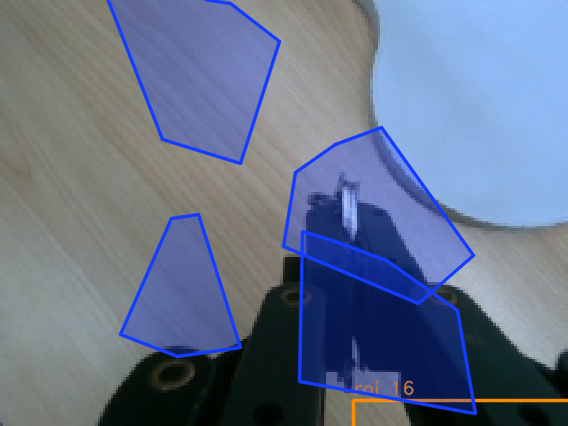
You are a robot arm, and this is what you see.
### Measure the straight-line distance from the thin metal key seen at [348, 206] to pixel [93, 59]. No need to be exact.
approximately 10 in

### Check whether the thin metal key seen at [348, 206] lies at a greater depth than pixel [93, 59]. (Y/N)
N

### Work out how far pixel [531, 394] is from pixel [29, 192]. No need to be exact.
approximately 12 in

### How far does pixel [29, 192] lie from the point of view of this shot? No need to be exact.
approximately 10 in

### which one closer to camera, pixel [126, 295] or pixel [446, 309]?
pixel [446, 309]

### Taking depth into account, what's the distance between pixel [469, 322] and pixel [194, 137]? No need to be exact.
approximately 9 in

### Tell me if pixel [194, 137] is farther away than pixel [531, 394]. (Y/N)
Y

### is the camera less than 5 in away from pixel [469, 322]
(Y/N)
Y

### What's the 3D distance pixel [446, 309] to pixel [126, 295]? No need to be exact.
approximately 9 in

